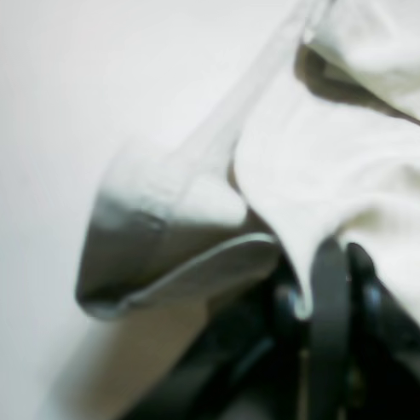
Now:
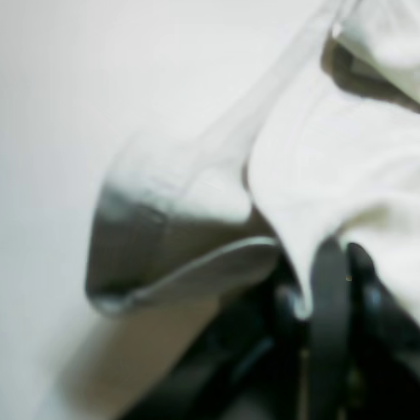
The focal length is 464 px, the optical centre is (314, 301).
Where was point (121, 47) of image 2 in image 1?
[29, 28]
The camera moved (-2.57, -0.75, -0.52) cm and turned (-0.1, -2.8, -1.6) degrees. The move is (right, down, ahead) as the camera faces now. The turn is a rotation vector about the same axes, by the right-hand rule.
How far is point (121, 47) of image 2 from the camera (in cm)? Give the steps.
Match in image 1: (29, 28)
Lens distortion: small
Corrected for the turn = (29, 28) rotated by (0.1, 2.8, 1.6) degrees = (67, 27)
Parallax in x = 67 - 121 = -54 px
Pixels from centre = 67 - 314 = -247 px
Depth = (focal length * move right - pixels from centre * move ahead) / parallax = (464 * (-2.57) - (-247) * (-0.52)) / (-54) = (-1192.48 - 128.44) / (-54) = -1320.92 / (-54) = 24.5 cm
